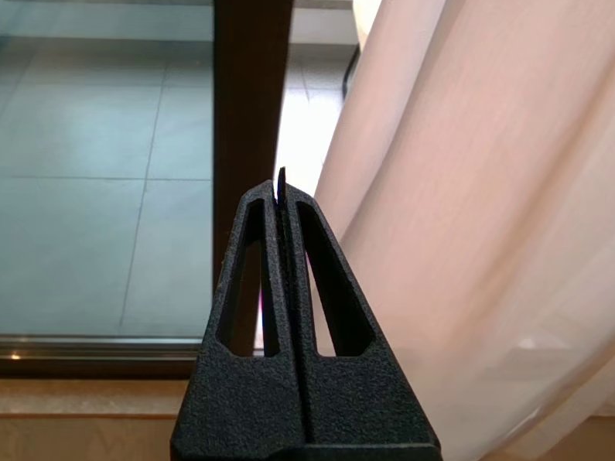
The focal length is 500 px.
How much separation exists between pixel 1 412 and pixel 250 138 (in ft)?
2.77

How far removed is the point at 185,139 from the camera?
0.63 meters

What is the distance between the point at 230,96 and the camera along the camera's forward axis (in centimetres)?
57.0

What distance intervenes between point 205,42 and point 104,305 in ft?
1.89

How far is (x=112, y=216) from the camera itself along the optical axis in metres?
0.72

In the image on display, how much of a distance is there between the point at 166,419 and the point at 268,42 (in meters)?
0.81

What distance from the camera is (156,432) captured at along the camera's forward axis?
1010mm

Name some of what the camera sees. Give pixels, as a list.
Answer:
- fabric (513, 174)

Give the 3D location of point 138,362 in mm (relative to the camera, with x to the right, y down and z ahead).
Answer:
(-358, 279, 1022)

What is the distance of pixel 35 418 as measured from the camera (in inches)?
39.07

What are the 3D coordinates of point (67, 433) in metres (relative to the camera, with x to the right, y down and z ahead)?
(-0.502, 0.427, 0.990)

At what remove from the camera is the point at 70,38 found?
1.790 ft

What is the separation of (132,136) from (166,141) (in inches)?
1.73

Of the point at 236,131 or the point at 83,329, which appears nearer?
the point at 236,131

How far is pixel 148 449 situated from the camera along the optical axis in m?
1.00

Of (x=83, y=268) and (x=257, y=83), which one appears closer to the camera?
(x=257, y=83)

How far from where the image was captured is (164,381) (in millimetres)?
1067
